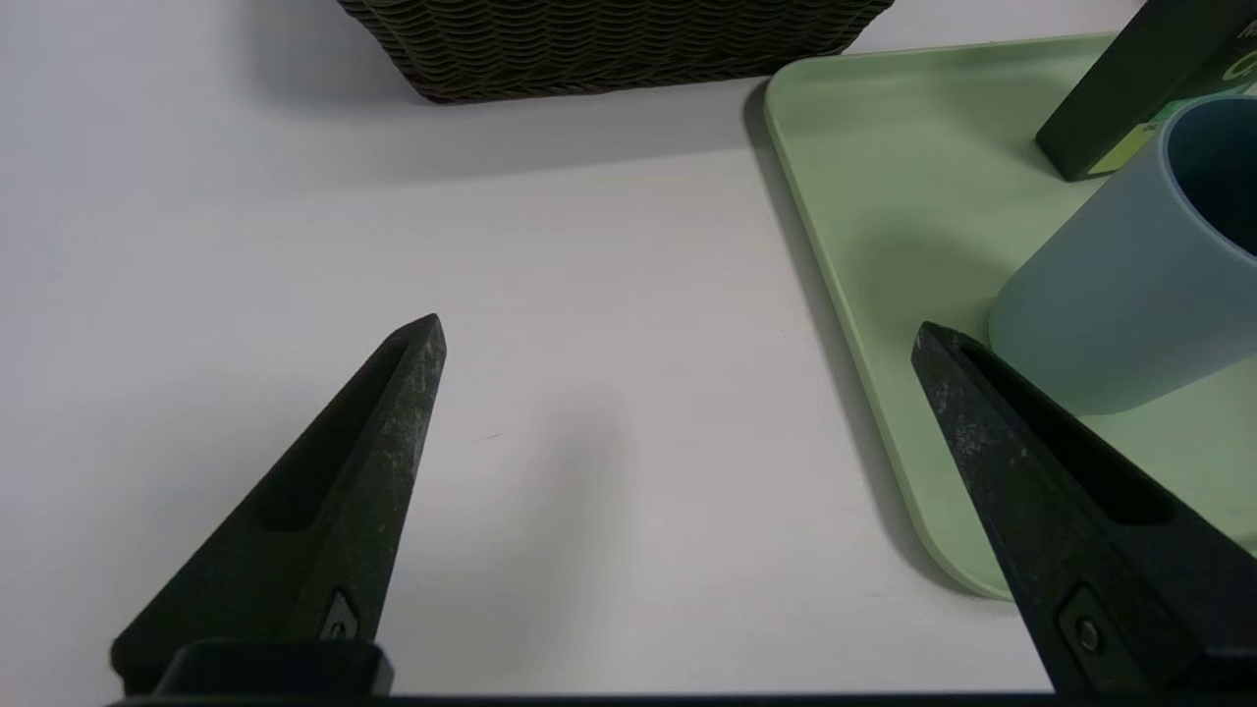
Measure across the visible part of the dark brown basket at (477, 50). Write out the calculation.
Real size ≈ 22.4 cm
Edges: (387, 51), (839, 51)
Size in the image = 839 − 387 = 452 px
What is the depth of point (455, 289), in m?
0.271
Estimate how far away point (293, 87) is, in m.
0.320
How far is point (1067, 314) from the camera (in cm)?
21.7
